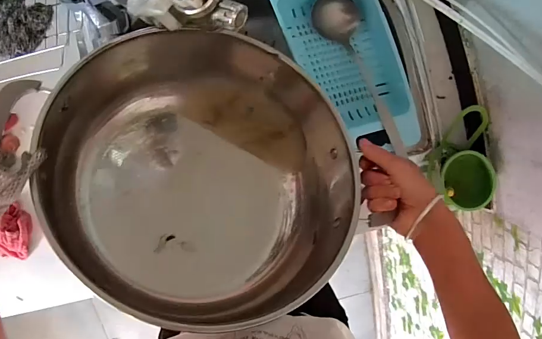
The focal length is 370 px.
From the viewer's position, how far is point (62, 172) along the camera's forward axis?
34.4 cm

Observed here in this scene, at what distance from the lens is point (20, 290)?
0.587m

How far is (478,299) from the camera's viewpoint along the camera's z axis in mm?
315

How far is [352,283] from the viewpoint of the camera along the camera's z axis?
153.7 centimetres

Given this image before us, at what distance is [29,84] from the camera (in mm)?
302

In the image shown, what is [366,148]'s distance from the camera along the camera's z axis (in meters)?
0.417

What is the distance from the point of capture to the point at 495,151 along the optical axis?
57.2 centimetres

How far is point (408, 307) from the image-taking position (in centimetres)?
113.9
